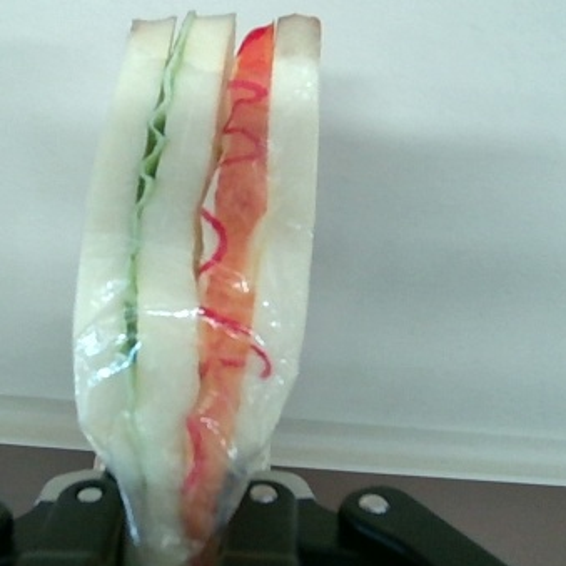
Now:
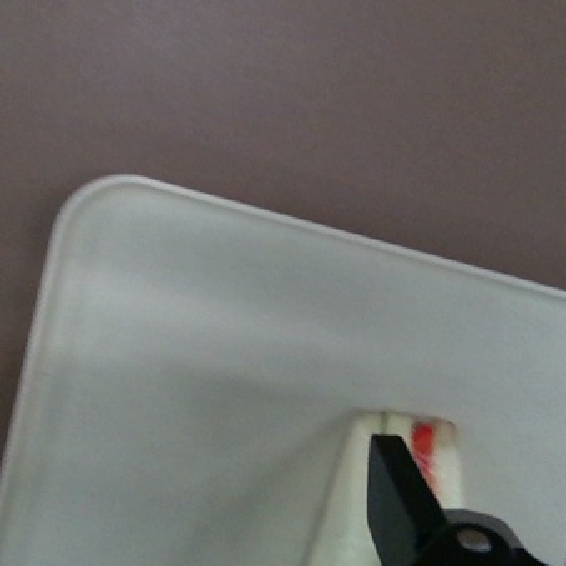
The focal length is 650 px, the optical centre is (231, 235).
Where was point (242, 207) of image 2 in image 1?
out of view
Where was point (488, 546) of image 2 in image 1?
on the gripper
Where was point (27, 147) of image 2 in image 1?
out of view
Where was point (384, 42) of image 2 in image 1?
out of view
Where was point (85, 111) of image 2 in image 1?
out of view
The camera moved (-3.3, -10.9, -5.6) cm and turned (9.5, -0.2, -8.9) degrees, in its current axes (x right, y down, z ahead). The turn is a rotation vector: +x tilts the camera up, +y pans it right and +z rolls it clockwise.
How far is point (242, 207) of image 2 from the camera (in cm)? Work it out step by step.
Match in image 1: out of view, so can't triangulate
Depth by eye: about 29.0 cm
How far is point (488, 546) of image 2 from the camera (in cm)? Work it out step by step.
Match in image 1: it moves with the camera, so can't triangulate
Depth by eye: about 10.2 cm
